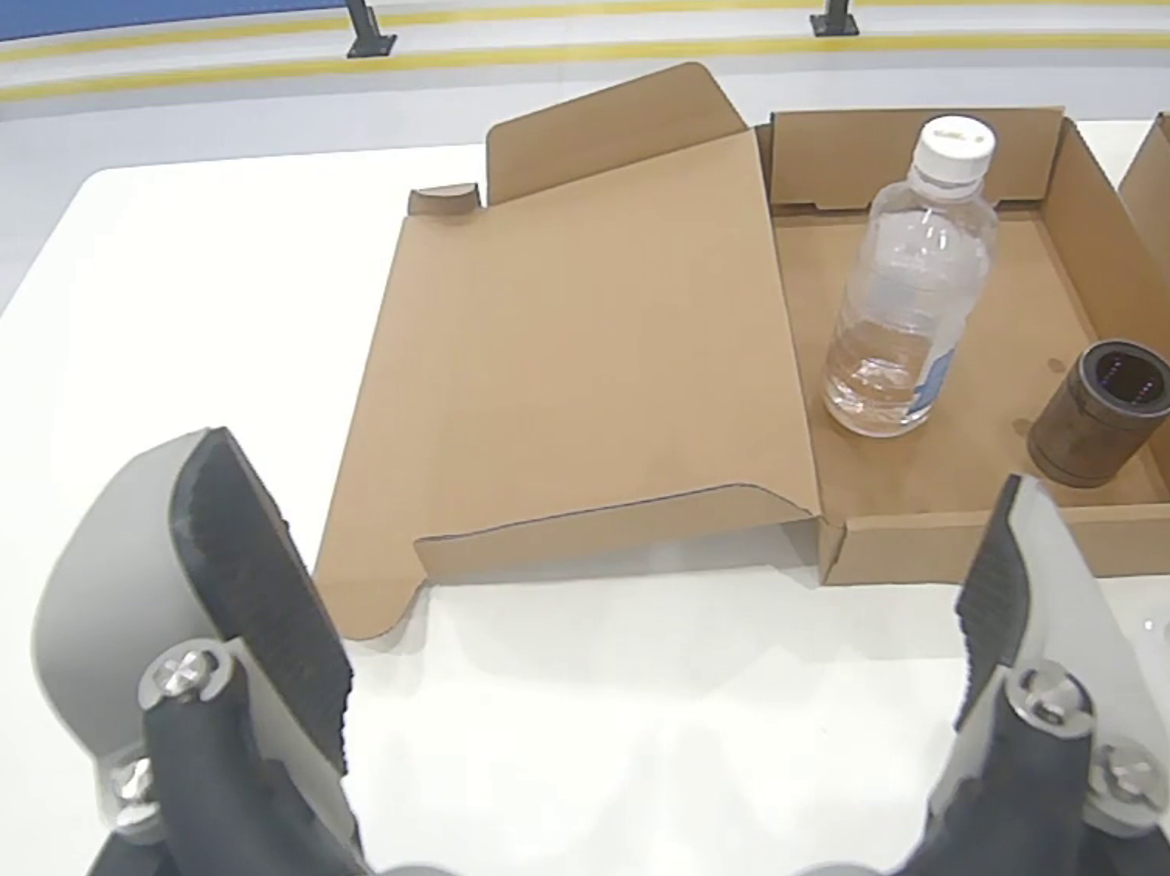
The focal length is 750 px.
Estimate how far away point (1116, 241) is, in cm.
45.3
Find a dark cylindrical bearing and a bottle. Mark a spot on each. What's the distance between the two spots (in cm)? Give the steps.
Dark cylindrical bearing: at (1119, 388), depth ≈ 38.5 cm
Bottle: at (927, 251), depth ≈ 32.5 cm
Difference across the image ≈ 13.9 cm
Depth difference = 38.5 − 32.5 = 6.0 cm
Total distance = √(difference across the image² + depth difference²) = √(13.9² + 6.0²) = 15.1 cm
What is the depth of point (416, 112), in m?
2.08
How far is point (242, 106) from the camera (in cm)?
215.8
